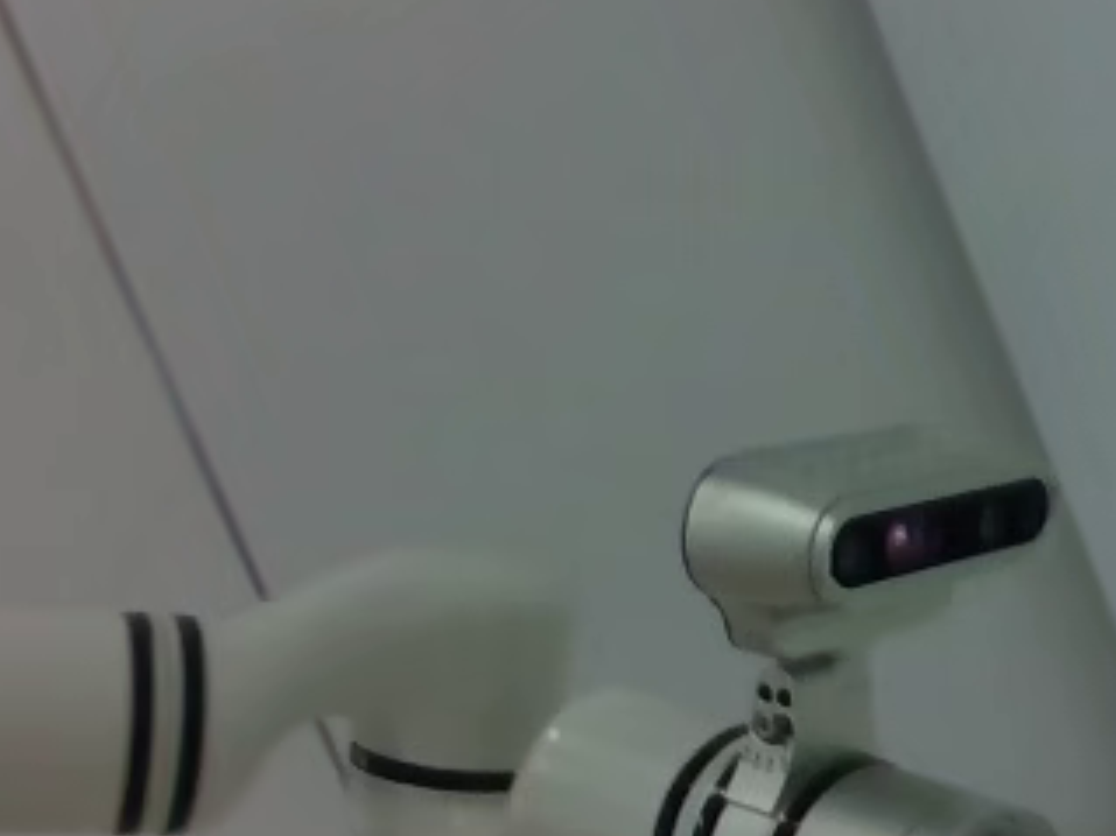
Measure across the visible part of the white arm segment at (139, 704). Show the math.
True size ≈ 6.2 cm
Endpoints: (128, 616), (157, 835)
Size in the image = √((157 - 128)² + (835 - 616)²) = 221 px
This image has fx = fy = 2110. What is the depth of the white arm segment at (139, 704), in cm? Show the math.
Distance from the camera = focal length · true size / size in the image = 2110 · 6.2 / 221 = 59.2 cm
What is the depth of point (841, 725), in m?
0.591
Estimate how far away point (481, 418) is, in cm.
99.0
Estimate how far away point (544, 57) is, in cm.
100.0
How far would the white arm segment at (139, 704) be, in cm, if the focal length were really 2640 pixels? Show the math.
Distance from the camera = focal length · true size / size in the image = 2640 · 6.2 / 221 = 74.1 cm
